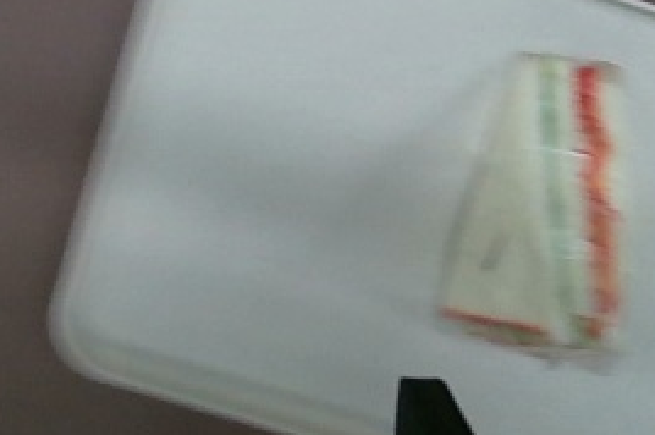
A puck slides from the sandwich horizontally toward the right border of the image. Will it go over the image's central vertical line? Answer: no
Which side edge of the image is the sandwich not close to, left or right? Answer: left
